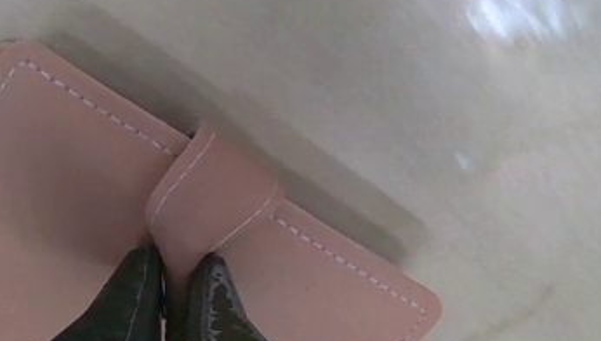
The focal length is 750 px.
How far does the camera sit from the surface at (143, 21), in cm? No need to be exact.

14 cm

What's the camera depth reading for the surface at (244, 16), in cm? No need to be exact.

14 cm

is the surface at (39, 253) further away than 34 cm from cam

no

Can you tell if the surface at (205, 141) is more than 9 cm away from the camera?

yes

